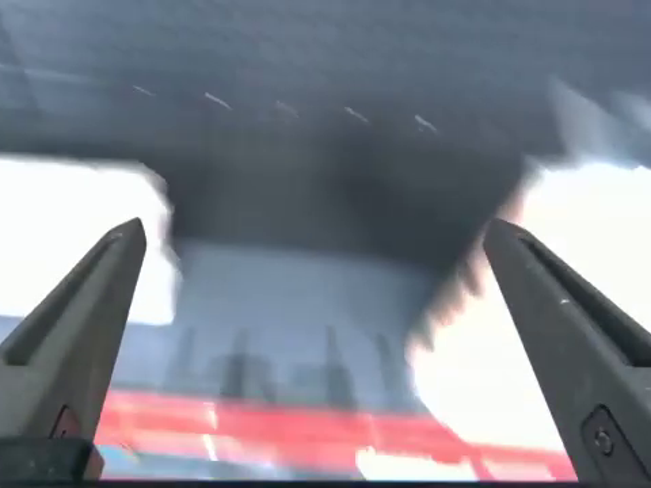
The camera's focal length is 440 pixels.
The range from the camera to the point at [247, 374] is 0.315 meters.
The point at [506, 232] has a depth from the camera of 0.115 meters.
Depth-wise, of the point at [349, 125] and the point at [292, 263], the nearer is the point at [292, 263].
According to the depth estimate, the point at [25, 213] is 0.255 meters from the camera.
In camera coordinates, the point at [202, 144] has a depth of 0.450 meters.
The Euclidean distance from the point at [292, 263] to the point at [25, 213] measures 0.204 meters.
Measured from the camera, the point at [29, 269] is 0.265 meters away.
